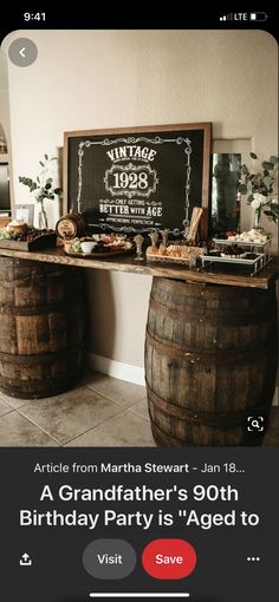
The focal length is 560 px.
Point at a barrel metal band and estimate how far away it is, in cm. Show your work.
Position in the image: (205, 416)
Opposite edges: (149, 399), (264, 413)
Size in pixels = sqrt((264 - 149)^2 + (413 - 399)^2) = 116 px
Real size ≈ 56.1 cm
Distance = focal length * real size / size in pixels = 560 * 56.1 / 116 = 270.8 cm
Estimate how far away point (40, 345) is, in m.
3.48
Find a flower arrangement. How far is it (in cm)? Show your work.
Position in the image: (41, 188)
Opposite edges: (41, 227), (45, 155)
Size in pixels = sqrt((45 - 41)^2 + (227 - 155)^2) = 72 px
Real size ≈ 49.1 cm
Distance = focal length * real size / size in pixels = 560 * 49.1 / 72 = 381.9 cm
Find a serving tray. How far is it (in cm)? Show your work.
Position in the image: (101, 254)
Opposite edges: (66, 254), (134, 250)
Size in pixels = sqrt((134 - 66)^2 + (254 - 250)^2) = 68 px
Real size ≈ 37.1 cm
Distance = focal length * real size / size in pixels = 560 * 37.1 / 68 = 305.5 cm
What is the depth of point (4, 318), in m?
3.42
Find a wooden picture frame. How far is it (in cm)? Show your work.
Position in the image: (138, 176)
Opposite edges: (64, 181), (208, 172)
Size in pixels = sqrt((208 - 64)^2 + (181 - 172)^2) = 144 px
Real size ≈ 88.2 cm
Distance = focal length * real size / size in pixels = 560 * 88.2 / 144 = 343.0 cm
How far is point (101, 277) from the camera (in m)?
3.85
